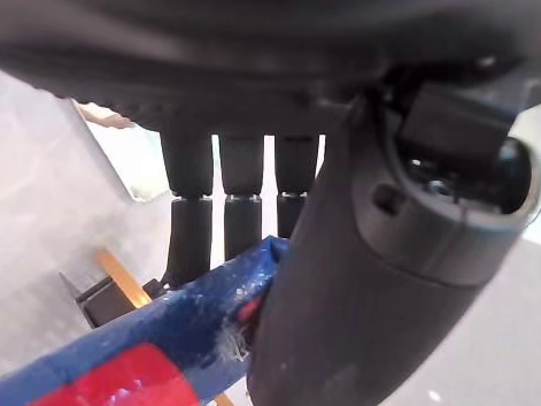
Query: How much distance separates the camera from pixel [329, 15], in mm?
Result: Roughly 44 mm
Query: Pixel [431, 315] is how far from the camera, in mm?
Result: Roughly 59 mm
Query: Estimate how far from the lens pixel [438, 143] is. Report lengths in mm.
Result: Roughly 51 mm
